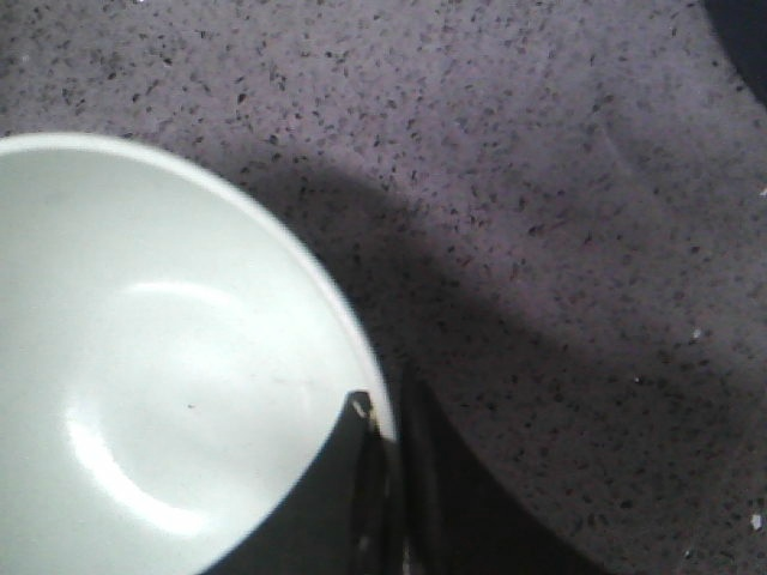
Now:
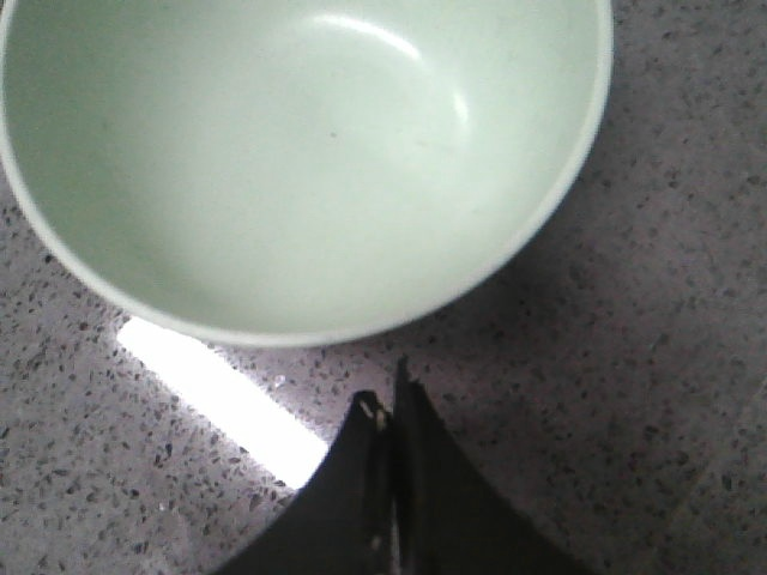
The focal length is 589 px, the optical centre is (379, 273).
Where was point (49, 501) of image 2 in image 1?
out of view
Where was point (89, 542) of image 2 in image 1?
out of view
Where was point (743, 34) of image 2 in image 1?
[612, 215]
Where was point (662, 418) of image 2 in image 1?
out of view
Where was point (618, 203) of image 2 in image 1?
[504, 428]
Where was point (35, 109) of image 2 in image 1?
out of view
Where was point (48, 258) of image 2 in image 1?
out of view
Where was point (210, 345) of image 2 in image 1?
out of view
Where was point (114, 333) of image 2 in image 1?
out of view
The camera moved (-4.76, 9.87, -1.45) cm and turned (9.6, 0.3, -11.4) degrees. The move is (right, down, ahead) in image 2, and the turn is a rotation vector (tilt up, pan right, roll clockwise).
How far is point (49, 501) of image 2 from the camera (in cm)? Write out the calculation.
In image 1: out of view, so can't triangulate
Depth by eye: about 16.7 cm
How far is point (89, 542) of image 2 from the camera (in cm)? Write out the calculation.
In image 1: out of view, so can't triangulate
Depth by eye: about 16.4 cm
